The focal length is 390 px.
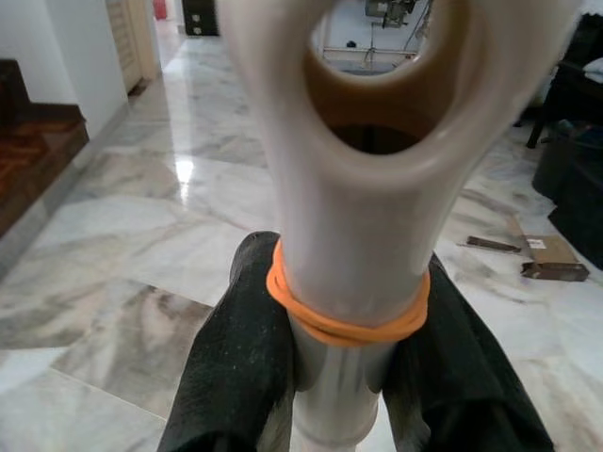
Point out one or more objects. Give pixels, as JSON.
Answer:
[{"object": "orange rubber band", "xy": [347, 331]}]

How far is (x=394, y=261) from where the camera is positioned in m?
0.072

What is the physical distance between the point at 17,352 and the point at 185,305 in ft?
1.298

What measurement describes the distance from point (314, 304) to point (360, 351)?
0.039 feet

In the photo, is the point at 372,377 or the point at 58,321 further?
the point at 58,321

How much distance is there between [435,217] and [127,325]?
107.7cm

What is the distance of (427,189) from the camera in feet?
0.211

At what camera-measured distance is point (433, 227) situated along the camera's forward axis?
2.85 inches

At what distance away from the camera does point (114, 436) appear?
31.07 inches

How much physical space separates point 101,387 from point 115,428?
0.109 m

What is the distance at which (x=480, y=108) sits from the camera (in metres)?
0.059

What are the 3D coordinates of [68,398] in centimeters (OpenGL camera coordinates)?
(-52.0, -38.9, -84.3)

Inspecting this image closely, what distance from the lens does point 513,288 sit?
1.167m

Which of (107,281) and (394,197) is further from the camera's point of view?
(107,281)

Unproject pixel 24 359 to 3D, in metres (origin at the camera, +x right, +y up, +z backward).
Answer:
(-0.666, -0.326, -0.912)

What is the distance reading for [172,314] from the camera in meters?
1.029

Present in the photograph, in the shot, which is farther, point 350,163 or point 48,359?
point 48,359

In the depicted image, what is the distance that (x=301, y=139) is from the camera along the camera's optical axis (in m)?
0.061
